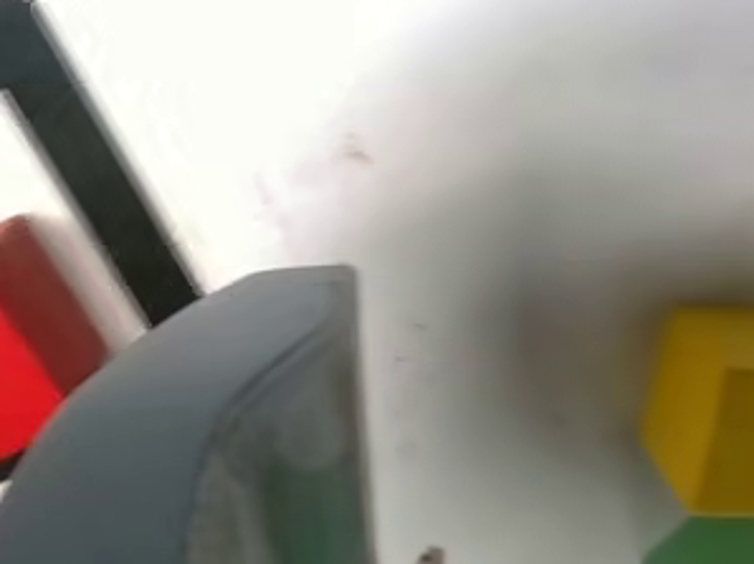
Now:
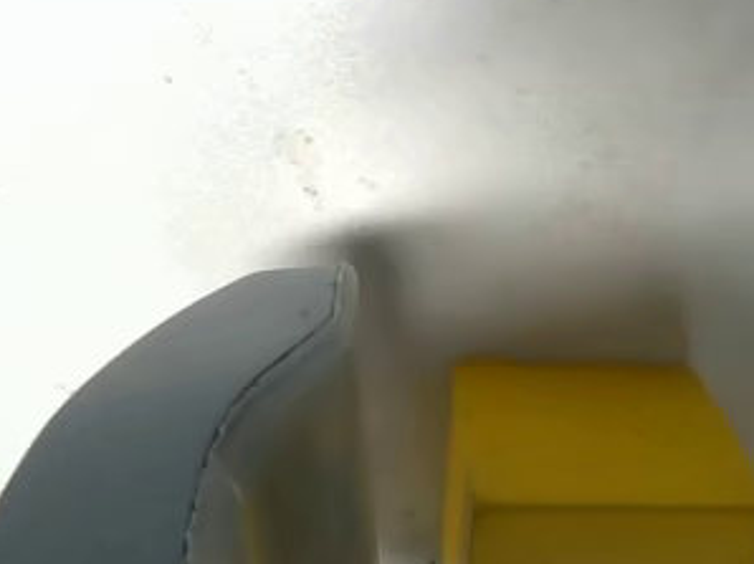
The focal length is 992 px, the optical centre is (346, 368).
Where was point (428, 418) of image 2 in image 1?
[643, 346]
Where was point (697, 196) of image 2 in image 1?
out of view
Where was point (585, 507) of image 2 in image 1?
out of view
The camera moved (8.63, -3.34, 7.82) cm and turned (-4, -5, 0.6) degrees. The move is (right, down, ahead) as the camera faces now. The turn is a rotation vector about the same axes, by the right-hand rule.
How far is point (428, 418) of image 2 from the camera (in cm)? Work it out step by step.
Same point in image 1: (643, 346)
Lens distortion: small
Without the rotation = (643, 346) rotated by (4, 5, -0.6) degrees = (741, 271)
Disparity in x = 741 - 428 = 313 px
Pixels from centre = 741 - 346 = 395 px
Depth = (focal length · move right - pixels from centre · move ahead) / disparity = (992 · 8.63 - 395 · 7.82) / 313 = (8560.96 - 3088.9) / 313 = 5472.06 / 313 = 17.5 cm
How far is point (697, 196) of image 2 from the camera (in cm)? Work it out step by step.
Same point in image 1: out of view, so can't triangulate
Depth ≈ 15.2 cm
